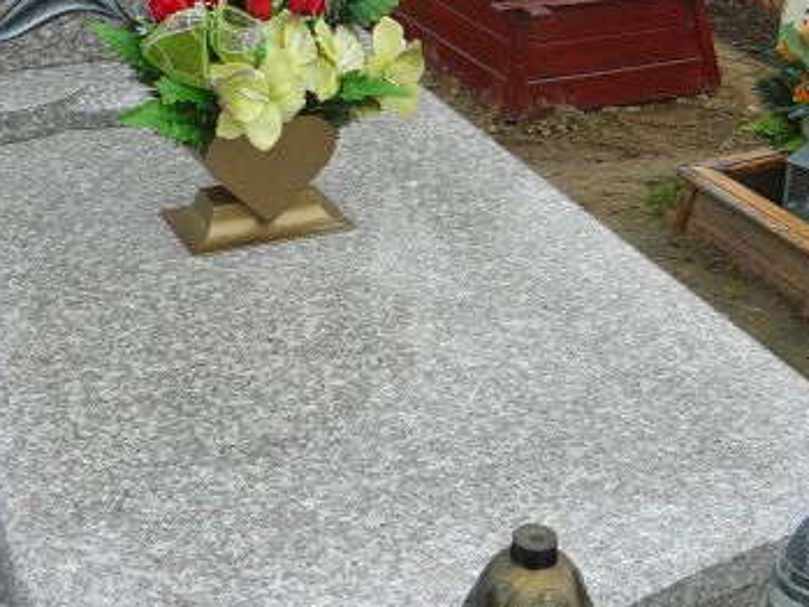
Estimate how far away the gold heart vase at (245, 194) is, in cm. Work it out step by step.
Edge pixels: (165, 221), (326, 195)
Physical span ≈ 23.4 cm
Apparent span = √((326 - 165)² + (221 - 195)²) = 163 px
Focal length ≈ 1500 px
Depth = focal length · physical span / apparent span = 1500 · 23.4 / 163 = 215.3 cm
